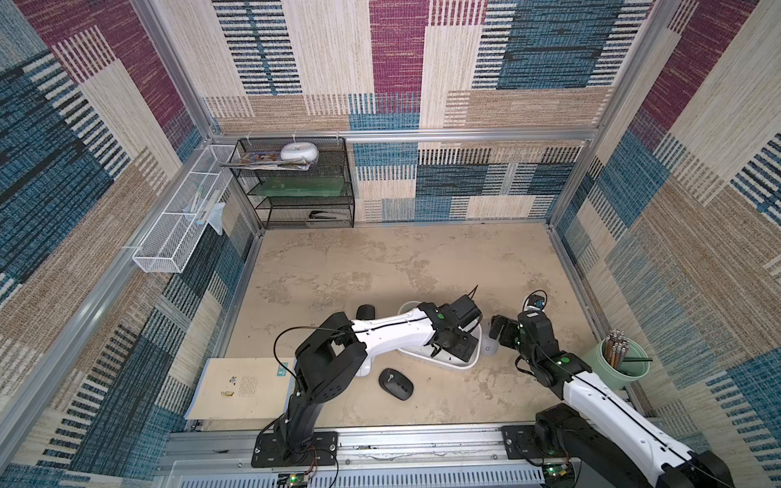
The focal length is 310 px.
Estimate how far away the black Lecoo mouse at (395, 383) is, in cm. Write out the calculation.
Actual size: about 10.2 cm
Endpoints: (378, 374), (412, 392)
Apparent size = sqrt((412 - 378)^2 + (392 - 374)^2) = 38 px
Depth = focal length * actual size / apparent size = 310 * 10.2 / 38 = 83.2 cm
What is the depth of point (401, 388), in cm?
81.7
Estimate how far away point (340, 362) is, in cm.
48.3
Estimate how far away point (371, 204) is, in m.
1.198
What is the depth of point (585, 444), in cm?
58.4
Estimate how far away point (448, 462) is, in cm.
73.7
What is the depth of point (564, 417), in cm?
65.9
